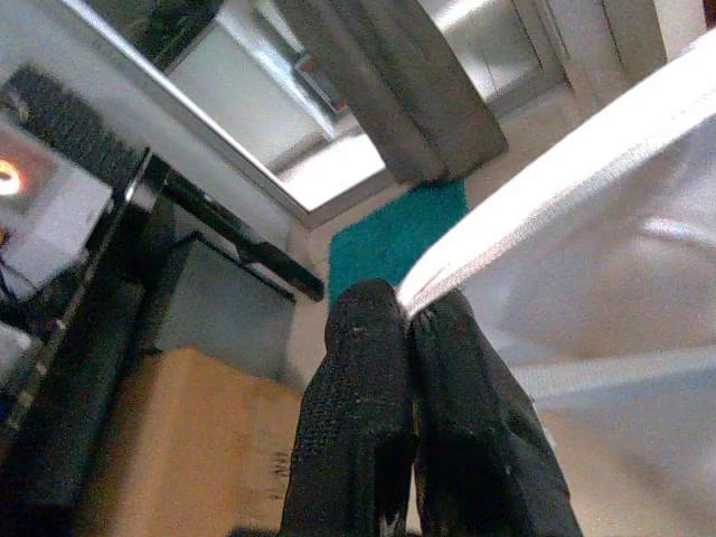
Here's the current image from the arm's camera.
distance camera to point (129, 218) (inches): 39
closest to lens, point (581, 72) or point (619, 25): point (619, 25)
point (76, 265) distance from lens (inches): 36
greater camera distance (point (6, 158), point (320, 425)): point (6, 158)
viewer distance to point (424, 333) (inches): 3
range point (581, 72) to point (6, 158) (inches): 52
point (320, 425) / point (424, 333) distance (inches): 1
